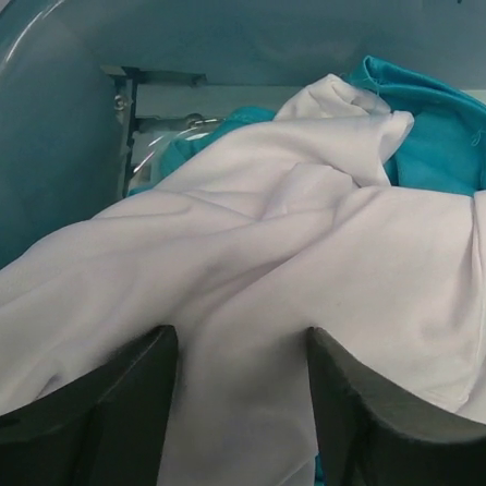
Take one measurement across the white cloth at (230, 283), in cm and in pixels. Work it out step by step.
Actual span ≈ 12.0 cm
Endpoints: (191, 160), (291, 473)
Span in pixels = √((291 - 191)² + (473 - 160)²) = 329 px
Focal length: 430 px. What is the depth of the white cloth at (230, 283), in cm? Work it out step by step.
Distance = focal length × actual span / span in pixels = 430 × 12.0 / 329 = 15.7 cm
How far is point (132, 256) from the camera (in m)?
0.14
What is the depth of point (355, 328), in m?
0.15
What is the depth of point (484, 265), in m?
0.16
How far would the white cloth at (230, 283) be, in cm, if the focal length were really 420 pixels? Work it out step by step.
Distance = focal length × actual span / span in pixels = 420 × 12.0 / 329 = 15.3 cm
